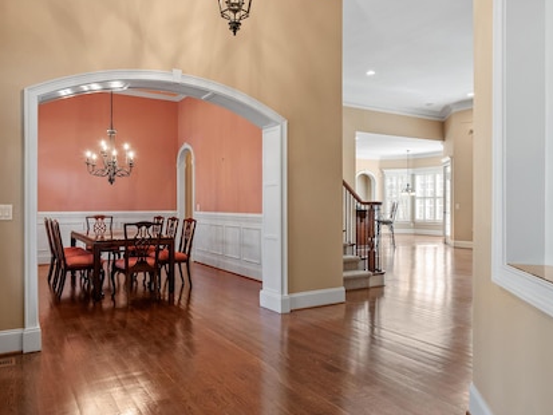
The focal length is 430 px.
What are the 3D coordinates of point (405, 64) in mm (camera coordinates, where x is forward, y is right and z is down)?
(8504, 2452, -2748)

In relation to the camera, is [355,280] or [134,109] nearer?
[355,280]

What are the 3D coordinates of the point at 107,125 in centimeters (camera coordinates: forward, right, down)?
(898, -362, -176)

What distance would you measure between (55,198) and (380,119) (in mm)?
8208

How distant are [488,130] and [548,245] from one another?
26.4 inches

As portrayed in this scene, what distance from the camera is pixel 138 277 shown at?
7242 mm

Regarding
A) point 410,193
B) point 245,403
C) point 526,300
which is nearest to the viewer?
point 526,300

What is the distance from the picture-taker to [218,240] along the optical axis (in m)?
8.37

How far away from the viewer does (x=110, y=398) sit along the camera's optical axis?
2.69m

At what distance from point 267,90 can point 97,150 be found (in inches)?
214

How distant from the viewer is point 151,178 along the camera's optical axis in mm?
9617

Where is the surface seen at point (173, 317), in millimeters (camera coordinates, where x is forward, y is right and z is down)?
(4630, -1132, 1205)

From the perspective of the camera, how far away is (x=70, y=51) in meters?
3.71

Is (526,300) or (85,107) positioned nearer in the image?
(526,300)

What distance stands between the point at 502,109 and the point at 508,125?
0.09m

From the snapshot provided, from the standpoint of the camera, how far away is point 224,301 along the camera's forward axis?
5.44 m

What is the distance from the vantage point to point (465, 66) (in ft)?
28.4

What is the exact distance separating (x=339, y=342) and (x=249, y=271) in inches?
139

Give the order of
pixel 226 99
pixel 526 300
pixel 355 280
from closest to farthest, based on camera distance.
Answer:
pixel 526 300 → pixel 226 99 → pixel 355 280

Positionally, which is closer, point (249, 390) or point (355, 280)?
point (249, 390)

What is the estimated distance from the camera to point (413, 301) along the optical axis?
5591mm

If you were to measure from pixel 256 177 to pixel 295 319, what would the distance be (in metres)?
3.06

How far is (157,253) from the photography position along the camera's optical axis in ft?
18.4
